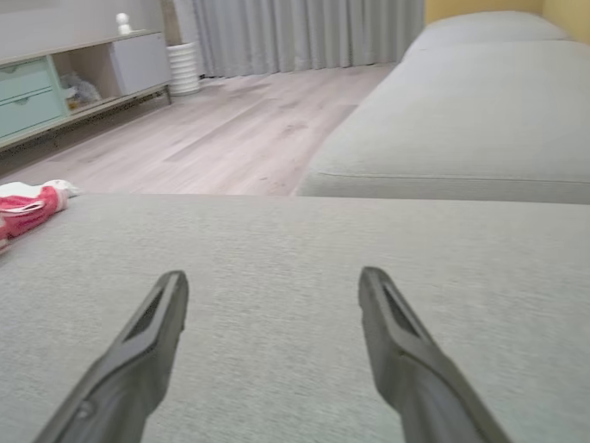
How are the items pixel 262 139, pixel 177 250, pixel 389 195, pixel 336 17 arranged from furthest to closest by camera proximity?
1. pixel 336 17
2. pixel 262 139
3. pixel 389 195
4. pixel 177 250

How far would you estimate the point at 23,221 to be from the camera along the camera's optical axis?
17.20 inches

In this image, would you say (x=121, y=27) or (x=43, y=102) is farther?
(x=121, y=27)

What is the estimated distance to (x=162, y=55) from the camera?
114.87 inches

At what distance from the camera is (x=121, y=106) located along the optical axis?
322.1cm

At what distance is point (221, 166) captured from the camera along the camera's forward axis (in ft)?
5.704

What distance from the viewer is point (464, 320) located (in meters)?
0.239

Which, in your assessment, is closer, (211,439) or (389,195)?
(211,439)

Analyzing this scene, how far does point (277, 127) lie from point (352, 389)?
2.044 metres

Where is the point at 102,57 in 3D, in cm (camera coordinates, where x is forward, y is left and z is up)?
(256.8, 117.6, 100.0)

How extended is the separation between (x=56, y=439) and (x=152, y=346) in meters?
0.022

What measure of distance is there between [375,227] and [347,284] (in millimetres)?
92

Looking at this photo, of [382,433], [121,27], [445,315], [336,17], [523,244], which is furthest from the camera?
[336,17]

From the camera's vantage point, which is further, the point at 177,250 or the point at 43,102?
the point at 43,102

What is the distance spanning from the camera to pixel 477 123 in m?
0.628

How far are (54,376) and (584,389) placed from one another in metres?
0.277

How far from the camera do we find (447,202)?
41.1cm

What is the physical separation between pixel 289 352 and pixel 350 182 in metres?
0.398

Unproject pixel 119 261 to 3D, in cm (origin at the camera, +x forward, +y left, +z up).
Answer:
(34.7, 14.8, -3.4)

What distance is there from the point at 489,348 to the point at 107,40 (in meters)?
2.791

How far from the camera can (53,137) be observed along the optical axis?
253.1 centimetres

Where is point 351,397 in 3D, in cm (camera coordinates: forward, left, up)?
(20.0, -2.7, -8.5)

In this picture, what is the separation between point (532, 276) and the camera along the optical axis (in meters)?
0.270
